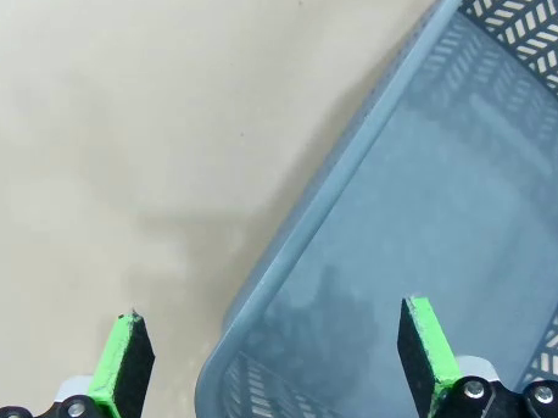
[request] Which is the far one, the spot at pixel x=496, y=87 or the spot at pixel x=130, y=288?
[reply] The spot at pixel x=496, y=87
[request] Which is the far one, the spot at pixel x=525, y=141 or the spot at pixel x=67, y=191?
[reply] The spot at pixel x=525, y=141
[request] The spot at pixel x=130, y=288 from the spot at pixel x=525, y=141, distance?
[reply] 27.9 centimetres
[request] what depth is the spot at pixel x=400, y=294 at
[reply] 25.6 centimetres
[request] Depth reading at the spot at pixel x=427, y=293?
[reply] 25.9 centimetres
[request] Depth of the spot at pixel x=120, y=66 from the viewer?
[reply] 24.7 centimetres
